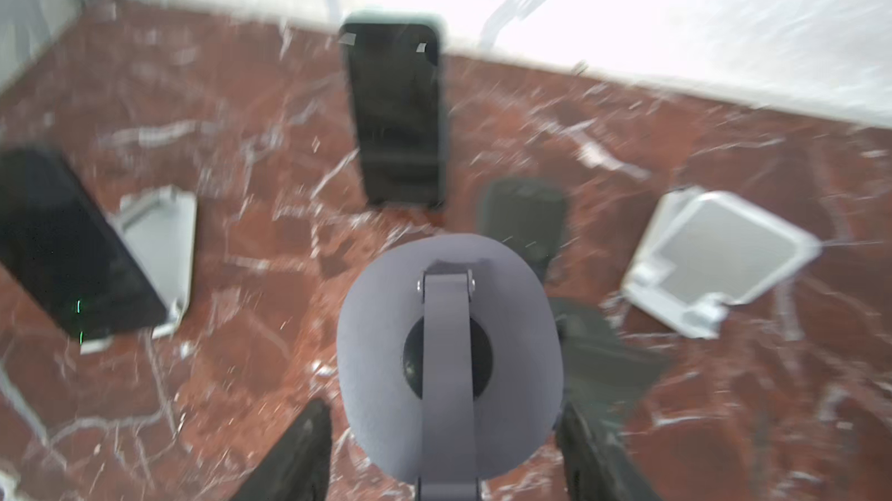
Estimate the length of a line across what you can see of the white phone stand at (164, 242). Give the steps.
Real span ≈ 10.6 cm
Endpoints: (146, 192), (188, 305)
Apparent span = √((188 − 146)² + (305 − 192)²) = 121 px
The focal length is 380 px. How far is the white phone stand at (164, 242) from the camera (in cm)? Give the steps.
Depth = focal length × real span / apparent span = 380 × 10.6 / 121 = 33.3 cm
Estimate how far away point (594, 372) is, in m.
0.217
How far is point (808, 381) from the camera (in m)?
0.280
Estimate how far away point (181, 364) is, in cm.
30.1
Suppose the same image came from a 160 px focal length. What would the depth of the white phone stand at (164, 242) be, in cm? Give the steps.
Depth = focal length × real span / apparent span = 160 × 10.6 / 121 = 14.0 cm
